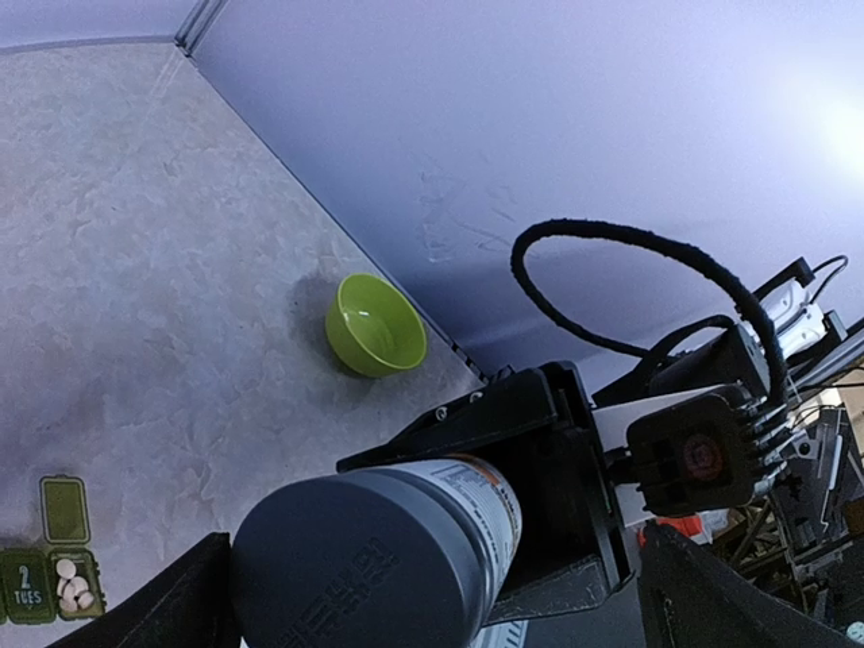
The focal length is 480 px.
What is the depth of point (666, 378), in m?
0.231
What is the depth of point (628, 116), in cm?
52.3
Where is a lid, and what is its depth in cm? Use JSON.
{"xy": [64, 519], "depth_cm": 19.6}
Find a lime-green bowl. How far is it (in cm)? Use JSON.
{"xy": [388, 338], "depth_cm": 51.4}
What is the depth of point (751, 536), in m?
2.860
